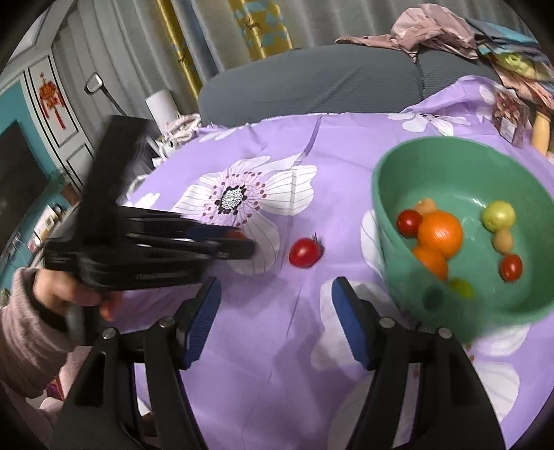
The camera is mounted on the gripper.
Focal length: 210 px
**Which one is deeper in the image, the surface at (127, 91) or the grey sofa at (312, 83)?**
The farther one is the surface at (127, 91).

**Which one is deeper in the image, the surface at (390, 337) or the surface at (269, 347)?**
The farther one is the surface at (269, 347).

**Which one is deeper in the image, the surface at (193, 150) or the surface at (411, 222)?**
The farther one is the surface at (193, 150).

